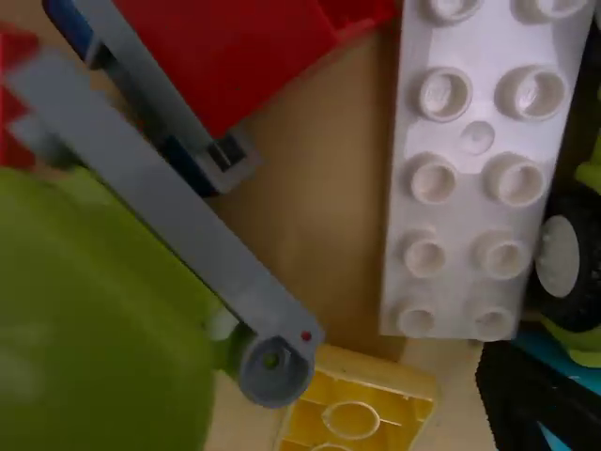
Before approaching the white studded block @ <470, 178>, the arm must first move 3.3 centimeters right and 4.9 centimeters up.
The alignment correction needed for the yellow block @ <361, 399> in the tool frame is 1.2 centimeters right and 0.4 centimeters down.
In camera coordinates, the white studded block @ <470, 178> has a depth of 7.6 centimeters.
